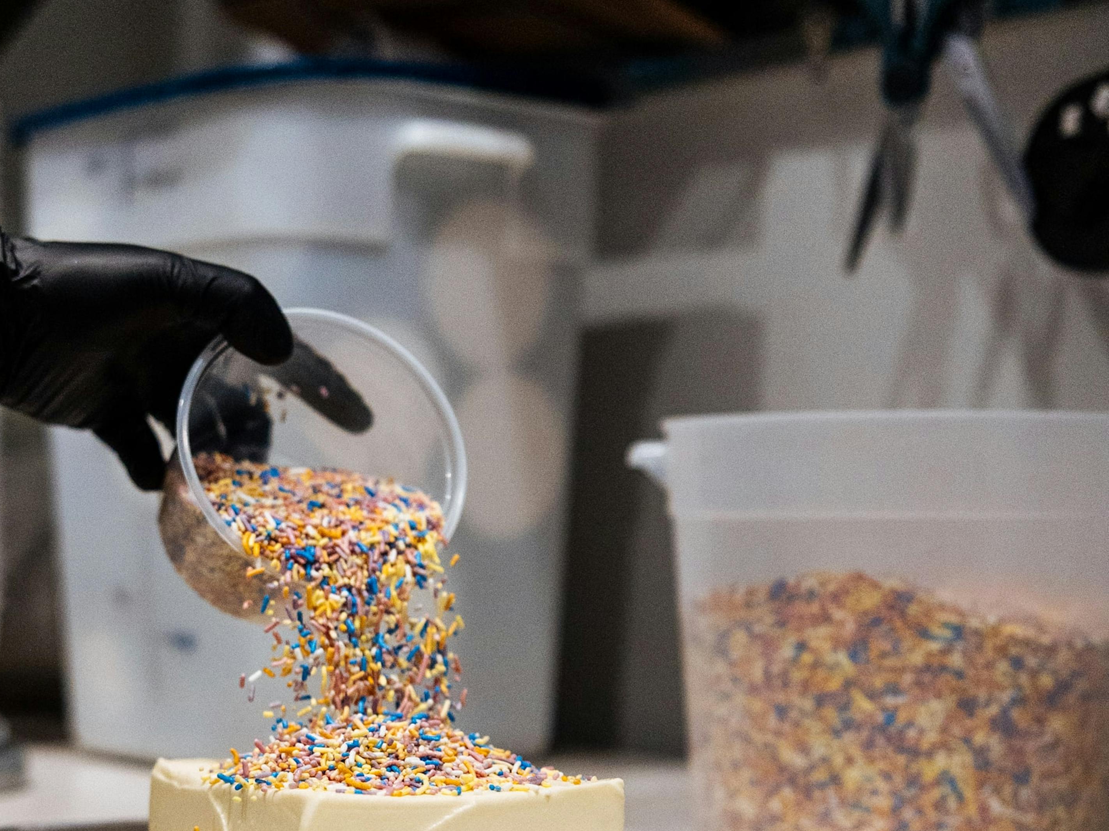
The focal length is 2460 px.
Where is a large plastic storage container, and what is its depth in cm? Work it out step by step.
Location: (368, 250)
Edges: (247, 741), (388, 69)
Span in the image = √((388 - 247)² + (741 - 69)²) = 687 px
True span ≈ 39.1 cm
Depth = focal length × true span / span in the image = 2460 × 39.1 / 687 = 140.0 cm
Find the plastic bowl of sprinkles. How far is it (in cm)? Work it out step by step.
Location: (323, 414)
Edges: (180, 403), (457, 425)
Span in the image = √((457 - 180)² + (425 - 403)²) = 278 px
True span ≈ 12.9 cm
Depth = focal length × true span / span in the image = 2460 × 12.9 / 278 = 114.2 cm
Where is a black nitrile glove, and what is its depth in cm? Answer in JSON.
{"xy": [81, 331], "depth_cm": 110.4}
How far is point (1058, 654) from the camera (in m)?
1.122
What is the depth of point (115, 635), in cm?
147.5
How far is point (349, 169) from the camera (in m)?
1.349
